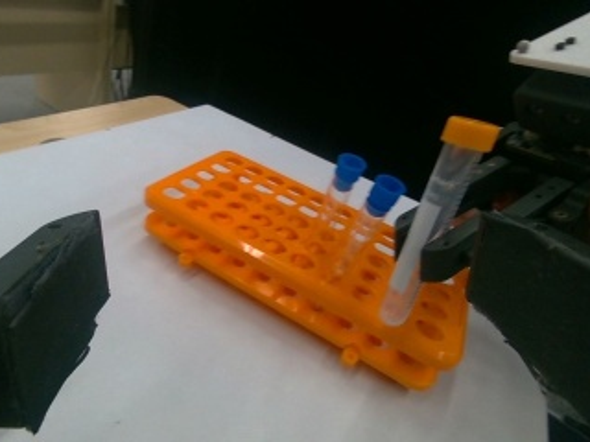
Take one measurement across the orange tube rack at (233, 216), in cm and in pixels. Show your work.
Real size: about 23.9 cm
Edges: (167, 178), (461, 351)
Size in the image = sqrt((461 - 167)^2 + (351 - 178)^2) = 341 px
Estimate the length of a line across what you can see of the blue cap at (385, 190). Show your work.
Real size: about 2.2 cm
Edges: (369, 210), (395, 179)
Size in the image = sqrt((395 - 369)^2 + (210 - 179)^2) = 40 px
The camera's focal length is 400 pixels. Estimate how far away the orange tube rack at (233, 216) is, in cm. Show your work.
Distance from the camera = focal length * real size / size in the image = 400 * 23.9 / 341 = 28.0 cm
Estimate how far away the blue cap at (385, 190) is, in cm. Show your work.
Distance from the camera = focal length * real size / size in the image = 400 * 2.2 / 40 = 22.0 cm
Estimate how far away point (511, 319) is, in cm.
7.9
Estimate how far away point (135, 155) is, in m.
0.447
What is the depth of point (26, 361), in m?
0.067
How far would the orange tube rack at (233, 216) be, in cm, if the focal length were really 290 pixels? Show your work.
Distance from the camera = focal length * real size / size in the image = 290 * 23.9 / 341 = 20.3 cm
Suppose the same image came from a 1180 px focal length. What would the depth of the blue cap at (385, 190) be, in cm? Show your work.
Distance from the camera = focal length * real size / size in the image = 1180 * 2.2 / 40 = 64.9 cm
